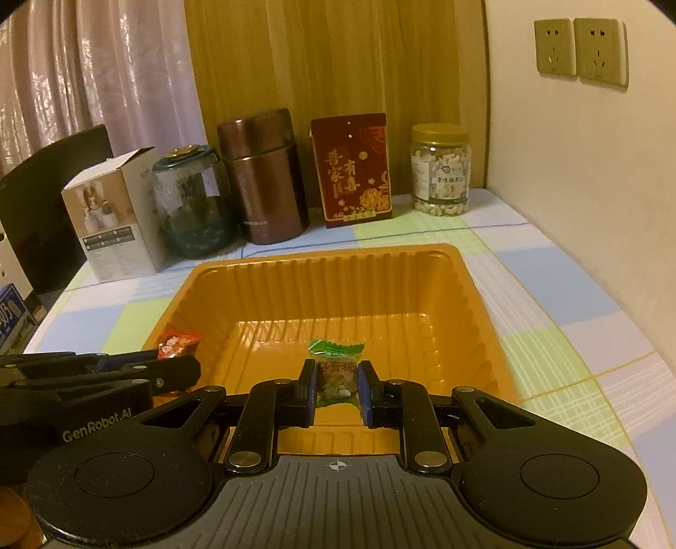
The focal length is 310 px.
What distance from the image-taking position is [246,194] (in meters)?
0.423

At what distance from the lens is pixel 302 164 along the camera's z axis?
47.0cm

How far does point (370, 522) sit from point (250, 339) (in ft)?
0.935

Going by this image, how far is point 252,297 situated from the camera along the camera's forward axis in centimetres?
31.8

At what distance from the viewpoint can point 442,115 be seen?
467 mm

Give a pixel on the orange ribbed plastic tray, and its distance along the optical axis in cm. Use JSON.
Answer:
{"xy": [465, 296], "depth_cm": 23.0}

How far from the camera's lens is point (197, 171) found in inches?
15.40

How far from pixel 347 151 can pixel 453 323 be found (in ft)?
0.926

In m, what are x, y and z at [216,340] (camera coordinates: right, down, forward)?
(-0.122, 0.049, 0.302)

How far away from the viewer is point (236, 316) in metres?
0.329

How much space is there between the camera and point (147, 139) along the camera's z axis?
1.081m

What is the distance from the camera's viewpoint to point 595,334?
247 mm

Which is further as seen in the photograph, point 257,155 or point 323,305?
point 257,155

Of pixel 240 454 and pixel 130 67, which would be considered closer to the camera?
pixel 240 454

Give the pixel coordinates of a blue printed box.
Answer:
(13,317)

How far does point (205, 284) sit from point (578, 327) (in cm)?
39.3

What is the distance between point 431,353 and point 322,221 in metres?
0.304

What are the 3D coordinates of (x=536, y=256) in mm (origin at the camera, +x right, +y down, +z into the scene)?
(268, -48, 364)
